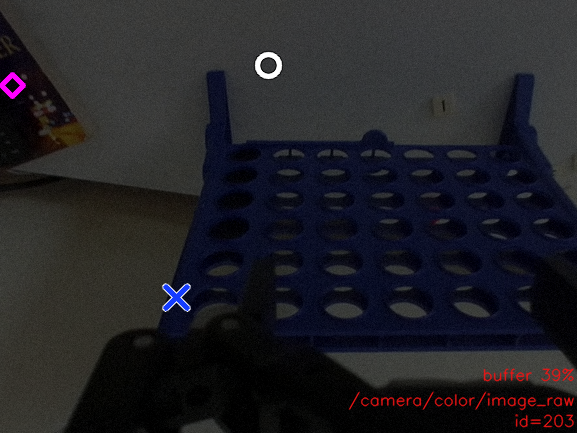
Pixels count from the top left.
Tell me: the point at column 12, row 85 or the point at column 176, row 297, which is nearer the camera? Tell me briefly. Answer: Closer: the point at column 176, row 297
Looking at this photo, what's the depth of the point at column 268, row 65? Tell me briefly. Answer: Around 405mm.
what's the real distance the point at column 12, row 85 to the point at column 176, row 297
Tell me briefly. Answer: Close to 261mm.
